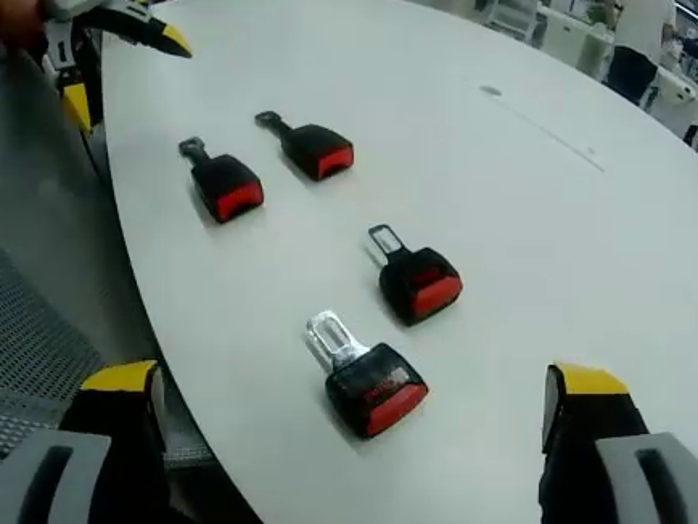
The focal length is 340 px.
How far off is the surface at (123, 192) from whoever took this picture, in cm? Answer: The surface at (123, 192) sits about 31.9 centimetres away.
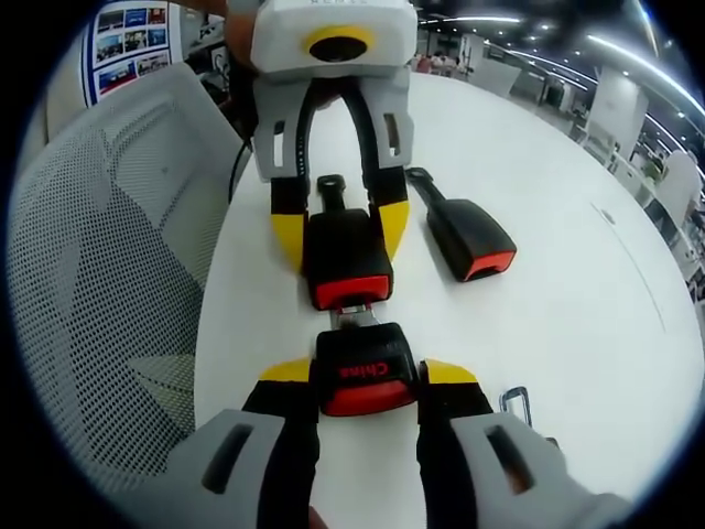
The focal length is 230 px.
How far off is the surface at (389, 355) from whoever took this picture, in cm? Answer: The surface at (389, 355) sits about 11.0 centimetres away.
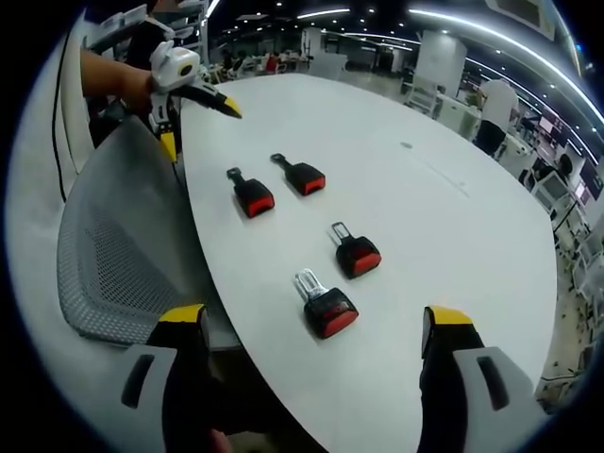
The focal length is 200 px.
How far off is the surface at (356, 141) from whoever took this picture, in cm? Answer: The surface at (356, 141) sits about 57.4 centimetres away.
